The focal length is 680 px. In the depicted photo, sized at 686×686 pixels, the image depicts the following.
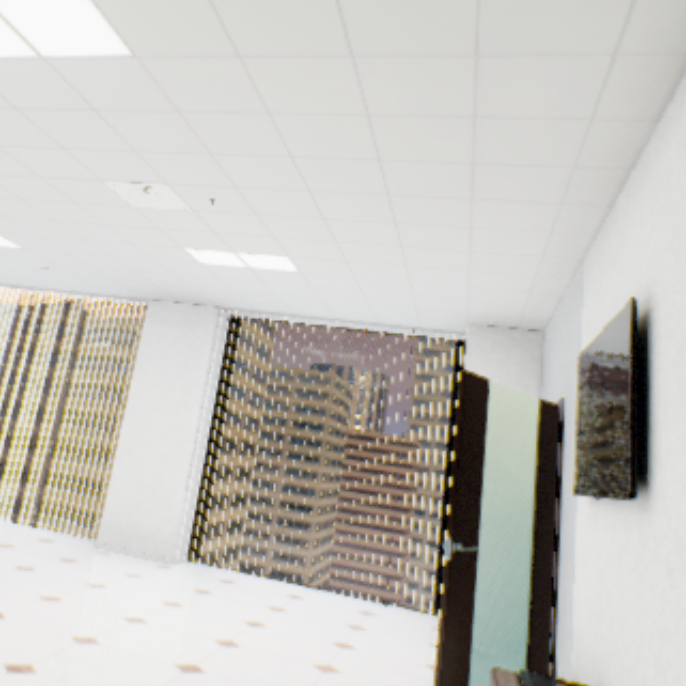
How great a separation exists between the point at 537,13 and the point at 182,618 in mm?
5193

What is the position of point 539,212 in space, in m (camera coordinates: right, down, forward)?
(1.17, -0.81, 4.19)

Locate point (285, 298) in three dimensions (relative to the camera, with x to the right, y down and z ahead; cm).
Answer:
(-66, -53, 747)

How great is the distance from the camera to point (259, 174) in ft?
13.4

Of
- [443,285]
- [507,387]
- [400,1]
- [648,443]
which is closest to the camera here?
[400,1]

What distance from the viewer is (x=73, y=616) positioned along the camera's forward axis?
524 centimetres

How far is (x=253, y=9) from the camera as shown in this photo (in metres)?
2.48

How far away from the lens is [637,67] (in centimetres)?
263

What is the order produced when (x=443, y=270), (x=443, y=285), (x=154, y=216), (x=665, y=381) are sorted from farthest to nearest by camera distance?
1. (x=443, y=285)
2. (x=443, y=270)
3. (x=154, y=216)
4. (x=665, y=381)

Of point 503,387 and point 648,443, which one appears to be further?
point 503,387

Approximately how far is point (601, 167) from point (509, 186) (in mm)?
515

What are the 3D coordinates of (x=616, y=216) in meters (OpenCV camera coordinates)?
(1.48, -0.72, 3.84)

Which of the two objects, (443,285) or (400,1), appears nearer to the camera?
(400,1)

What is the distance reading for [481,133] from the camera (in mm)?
3281

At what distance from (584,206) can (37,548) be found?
6584mm

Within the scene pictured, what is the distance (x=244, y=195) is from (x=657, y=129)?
8.22ft

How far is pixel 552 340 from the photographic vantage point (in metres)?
6.58

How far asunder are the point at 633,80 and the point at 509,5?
0.69m

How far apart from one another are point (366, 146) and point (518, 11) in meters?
1.30

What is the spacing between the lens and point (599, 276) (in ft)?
14.0

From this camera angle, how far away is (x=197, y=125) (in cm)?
352

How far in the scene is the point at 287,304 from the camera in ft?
25.5
